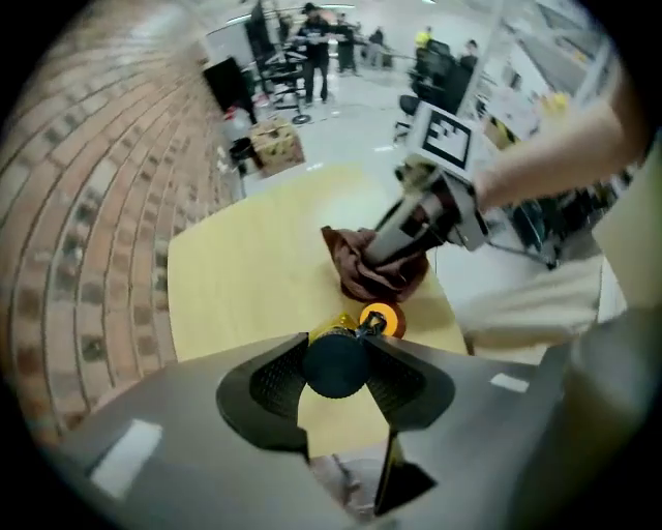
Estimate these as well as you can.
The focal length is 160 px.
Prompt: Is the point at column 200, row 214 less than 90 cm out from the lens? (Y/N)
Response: Y

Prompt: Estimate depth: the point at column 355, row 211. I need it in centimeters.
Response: I'd estimate 32.8 cm.

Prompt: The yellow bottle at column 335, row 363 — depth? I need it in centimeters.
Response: Its depth is about 8.3 cm.

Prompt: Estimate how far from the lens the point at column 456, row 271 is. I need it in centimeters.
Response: About 102.0 cm from the camera.

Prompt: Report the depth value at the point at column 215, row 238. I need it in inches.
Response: 12.8 in from the camera.

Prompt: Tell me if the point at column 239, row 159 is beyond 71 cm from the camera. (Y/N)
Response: Y

